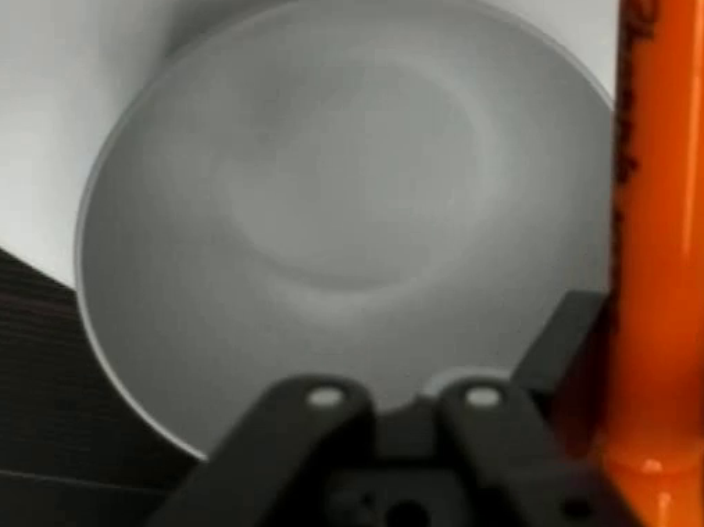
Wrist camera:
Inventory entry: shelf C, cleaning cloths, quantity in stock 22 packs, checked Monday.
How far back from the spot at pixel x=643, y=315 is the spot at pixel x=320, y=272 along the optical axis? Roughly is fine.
0.24 m

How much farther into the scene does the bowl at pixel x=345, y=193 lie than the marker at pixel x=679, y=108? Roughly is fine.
0.23 m

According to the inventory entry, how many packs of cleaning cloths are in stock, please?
22 packs

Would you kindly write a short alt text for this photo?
A black gripper above an empty grey bowl, with a glossy orange cylindrical object at the right.

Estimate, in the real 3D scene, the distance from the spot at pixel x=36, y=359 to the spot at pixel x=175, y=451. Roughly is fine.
0.22 m

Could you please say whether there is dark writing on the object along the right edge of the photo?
Yes, there is dark writing along its left side.

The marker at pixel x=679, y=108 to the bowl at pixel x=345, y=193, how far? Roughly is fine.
0.24 m

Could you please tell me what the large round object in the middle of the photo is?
A grey bowl

